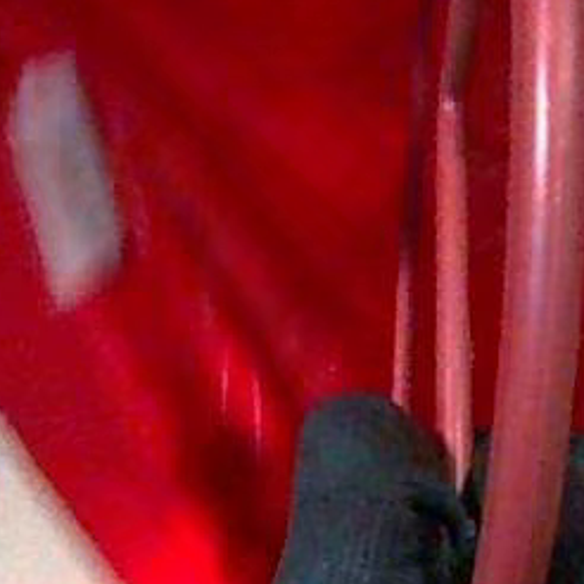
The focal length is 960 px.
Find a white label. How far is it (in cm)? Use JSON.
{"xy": [55, 143], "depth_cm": 15.7}
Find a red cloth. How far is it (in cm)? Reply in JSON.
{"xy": [150, 390], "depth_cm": 18.2}
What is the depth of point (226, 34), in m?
0.152
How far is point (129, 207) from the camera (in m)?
0.167
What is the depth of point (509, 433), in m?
0.061
